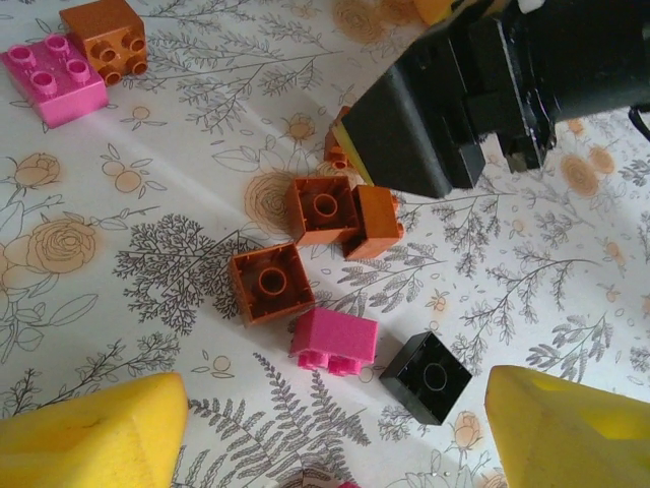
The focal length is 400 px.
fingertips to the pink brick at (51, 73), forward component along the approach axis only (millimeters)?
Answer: 126
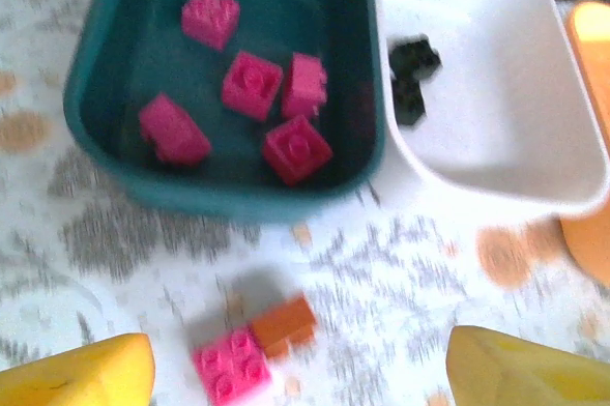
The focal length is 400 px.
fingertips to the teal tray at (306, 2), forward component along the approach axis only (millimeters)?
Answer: 308
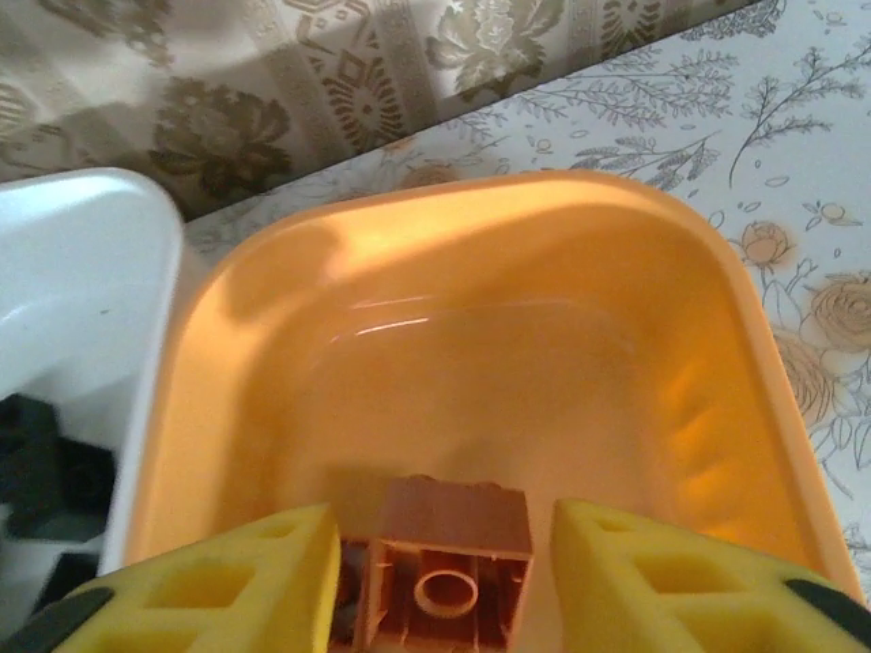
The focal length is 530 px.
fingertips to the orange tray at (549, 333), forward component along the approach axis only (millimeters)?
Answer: 110
